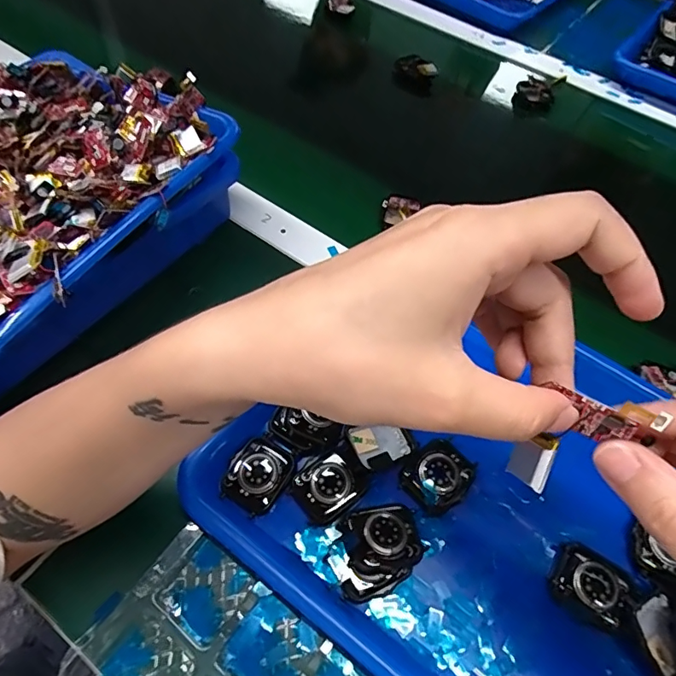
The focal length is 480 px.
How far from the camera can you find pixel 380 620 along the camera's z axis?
0.891ft

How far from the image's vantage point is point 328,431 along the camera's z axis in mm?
313

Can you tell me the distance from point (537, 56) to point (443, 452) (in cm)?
58.3

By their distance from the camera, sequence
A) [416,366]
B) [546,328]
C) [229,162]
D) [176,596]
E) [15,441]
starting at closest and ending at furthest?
[416,366] < [546,328] < [15,441] < [176,596] < [229,162]

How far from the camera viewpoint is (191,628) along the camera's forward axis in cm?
28.1

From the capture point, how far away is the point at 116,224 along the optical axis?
1.005ft

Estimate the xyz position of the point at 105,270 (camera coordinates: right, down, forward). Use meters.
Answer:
(-0.159, -0.046, 0.330)

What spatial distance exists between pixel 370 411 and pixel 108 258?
25.3cm

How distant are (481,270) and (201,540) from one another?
0.836 ft

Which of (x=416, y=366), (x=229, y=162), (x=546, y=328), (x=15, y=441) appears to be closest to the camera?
(x=416, y=366)

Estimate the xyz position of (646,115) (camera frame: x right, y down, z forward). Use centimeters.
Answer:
(37.8, -27.2, 59.0)

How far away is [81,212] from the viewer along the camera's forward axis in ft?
1.159

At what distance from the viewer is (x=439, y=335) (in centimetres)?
13.7

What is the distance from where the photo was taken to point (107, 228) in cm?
30.8

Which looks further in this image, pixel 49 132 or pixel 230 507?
pixel 49 132

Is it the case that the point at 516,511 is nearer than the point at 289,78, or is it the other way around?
the point at 516,511

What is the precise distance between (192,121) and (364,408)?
324 mm

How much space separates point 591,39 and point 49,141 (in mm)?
715

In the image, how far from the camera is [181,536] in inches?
11.47

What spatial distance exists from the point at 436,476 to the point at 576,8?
0.797 meters

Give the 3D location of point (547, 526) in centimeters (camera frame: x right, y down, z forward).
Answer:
(13.2, 11.8, 30.3)

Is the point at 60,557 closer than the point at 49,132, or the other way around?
the point at 60,557

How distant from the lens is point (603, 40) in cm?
68.5
